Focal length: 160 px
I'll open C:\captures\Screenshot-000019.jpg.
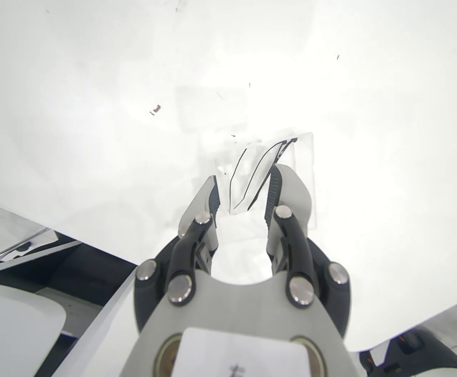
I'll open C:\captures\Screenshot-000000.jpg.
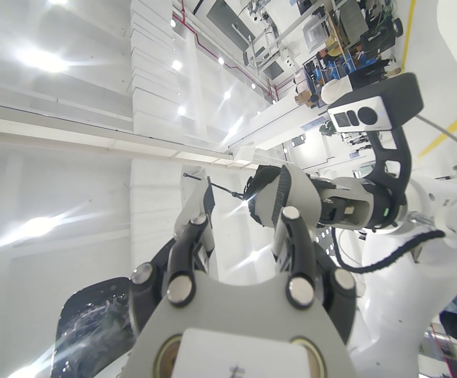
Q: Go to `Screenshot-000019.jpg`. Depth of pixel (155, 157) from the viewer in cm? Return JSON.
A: {"estimate_cm": 16.6}
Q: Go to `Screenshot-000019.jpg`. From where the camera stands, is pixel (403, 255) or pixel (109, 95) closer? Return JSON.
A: {"estimate": "pixel (109, 95)"}
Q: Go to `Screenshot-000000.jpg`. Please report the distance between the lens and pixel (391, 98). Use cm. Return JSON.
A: {"estimate_cm": 13.4}
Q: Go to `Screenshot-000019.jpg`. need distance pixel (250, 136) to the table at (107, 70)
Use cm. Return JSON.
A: {"estimate_cm": 13.7}
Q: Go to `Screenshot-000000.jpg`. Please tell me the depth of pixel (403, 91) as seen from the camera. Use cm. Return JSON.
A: {"estimate_cm": 13.5}
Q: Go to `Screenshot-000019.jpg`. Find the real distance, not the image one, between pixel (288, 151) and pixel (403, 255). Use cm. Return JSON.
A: {"estimate_cm": 22.5}
